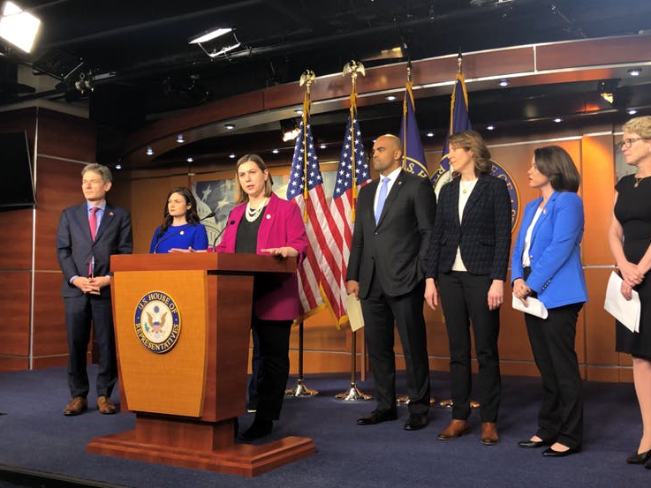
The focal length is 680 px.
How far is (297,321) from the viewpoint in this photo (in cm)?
611

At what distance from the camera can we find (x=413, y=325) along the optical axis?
3897mm

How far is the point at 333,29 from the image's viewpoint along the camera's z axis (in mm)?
6299

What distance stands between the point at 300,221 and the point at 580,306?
4.93 ft

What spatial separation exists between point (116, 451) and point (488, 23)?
488 centimetres

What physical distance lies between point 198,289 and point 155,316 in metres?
0.29

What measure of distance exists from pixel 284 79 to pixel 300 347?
3139 millimetres

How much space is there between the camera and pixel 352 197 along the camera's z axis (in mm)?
5296

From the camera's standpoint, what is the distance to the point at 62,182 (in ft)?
26.3

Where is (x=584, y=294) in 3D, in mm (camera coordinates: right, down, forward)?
(1219, 237, 3154)

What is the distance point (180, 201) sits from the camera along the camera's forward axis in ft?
16.1

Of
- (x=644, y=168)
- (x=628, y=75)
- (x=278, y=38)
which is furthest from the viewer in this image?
(x=278, y=38)

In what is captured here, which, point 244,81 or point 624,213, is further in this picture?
point 244,81

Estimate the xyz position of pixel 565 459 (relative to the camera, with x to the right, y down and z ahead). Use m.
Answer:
(1.11, 0.99, 3.09)

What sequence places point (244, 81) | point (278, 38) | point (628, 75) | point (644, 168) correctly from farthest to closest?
point (244, 81), point (278, 38), point (628, 75), point (644, 168)

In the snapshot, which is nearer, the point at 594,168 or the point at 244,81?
the point at 594,168

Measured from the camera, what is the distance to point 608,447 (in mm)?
3327

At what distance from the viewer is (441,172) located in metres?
5.05

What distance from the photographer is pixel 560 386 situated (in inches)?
126

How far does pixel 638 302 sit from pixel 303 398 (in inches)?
116

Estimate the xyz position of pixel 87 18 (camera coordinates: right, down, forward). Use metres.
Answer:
(-2.31, -2.20, 6.70)

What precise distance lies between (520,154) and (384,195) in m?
3.27

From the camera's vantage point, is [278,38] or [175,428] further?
[278,38]
